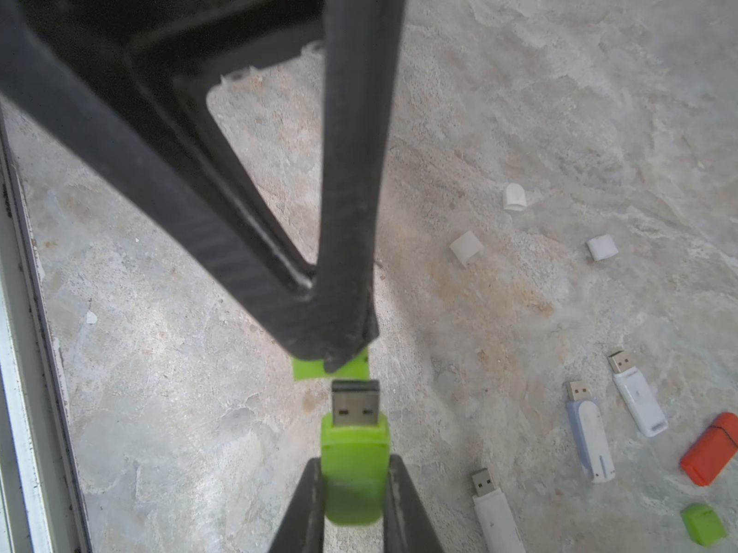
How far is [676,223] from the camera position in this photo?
0.284 metres

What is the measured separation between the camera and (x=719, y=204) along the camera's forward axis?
0.298m

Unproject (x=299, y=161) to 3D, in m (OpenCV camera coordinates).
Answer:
(-0.056, -0.085, 0.248)

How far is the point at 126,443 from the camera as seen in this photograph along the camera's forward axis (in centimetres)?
17.3

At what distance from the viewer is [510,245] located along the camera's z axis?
0.834 feet

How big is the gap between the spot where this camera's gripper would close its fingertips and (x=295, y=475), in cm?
11.4

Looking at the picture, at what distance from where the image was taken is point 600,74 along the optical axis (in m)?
0.326

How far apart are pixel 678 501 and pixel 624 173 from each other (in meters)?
0.241

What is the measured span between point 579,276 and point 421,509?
24.5cm

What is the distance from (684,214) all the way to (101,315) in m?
0.465

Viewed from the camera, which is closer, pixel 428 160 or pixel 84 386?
pixel 84 386

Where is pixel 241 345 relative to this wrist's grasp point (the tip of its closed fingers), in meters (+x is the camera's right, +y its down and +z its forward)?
(-0.080, -0.012, 0.107)

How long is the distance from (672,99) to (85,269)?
526mm

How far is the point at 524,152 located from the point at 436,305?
158 mm

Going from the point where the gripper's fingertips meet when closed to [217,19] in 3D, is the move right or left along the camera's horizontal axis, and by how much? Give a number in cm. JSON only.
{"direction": "left", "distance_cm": 1.9}

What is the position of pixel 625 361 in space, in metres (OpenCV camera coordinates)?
(0.185, 0.058, 0.232)

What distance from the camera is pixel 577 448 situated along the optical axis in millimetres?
213

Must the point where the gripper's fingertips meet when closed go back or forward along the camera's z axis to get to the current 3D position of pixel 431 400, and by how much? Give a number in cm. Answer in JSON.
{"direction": "forward", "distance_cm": 11.6}

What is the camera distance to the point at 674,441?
8.92 inches

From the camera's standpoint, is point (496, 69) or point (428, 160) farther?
point (496, 69)

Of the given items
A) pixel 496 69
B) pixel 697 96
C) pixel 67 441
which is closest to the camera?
pixel 67 441

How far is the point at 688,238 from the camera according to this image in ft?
0.923

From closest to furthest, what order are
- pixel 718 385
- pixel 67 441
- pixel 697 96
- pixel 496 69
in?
pixel 67 441 < pixel 718 385 < pixel 496 69 < pixel 697 96

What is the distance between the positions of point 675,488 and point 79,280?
424 mm

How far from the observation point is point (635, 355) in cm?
24.2

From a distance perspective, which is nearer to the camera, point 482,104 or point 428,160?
point 428,160

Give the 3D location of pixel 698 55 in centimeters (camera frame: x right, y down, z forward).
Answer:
(33.9, -21.2, 35.2)
